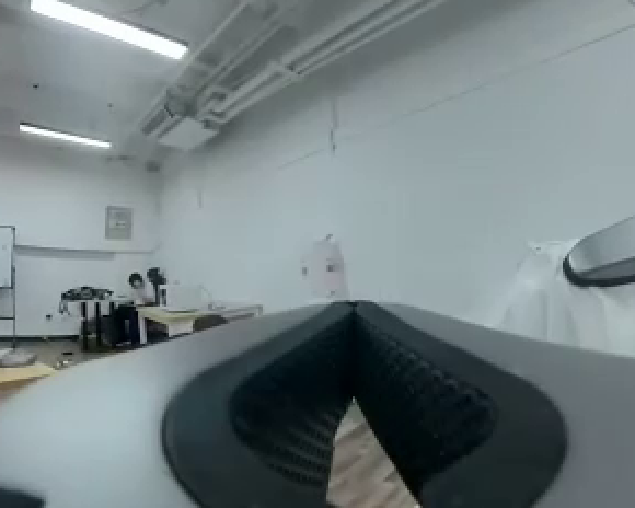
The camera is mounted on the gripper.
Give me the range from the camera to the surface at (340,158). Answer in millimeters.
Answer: 2905
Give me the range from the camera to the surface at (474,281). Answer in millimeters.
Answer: 2144
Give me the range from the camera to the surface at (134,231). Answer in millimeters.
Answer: 5704
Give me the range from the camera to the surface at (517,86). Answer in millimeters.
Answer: 1768
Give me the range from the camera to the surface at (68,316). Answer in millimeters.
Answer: 4818
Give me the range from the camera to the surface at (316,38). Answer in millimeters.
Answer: 2171
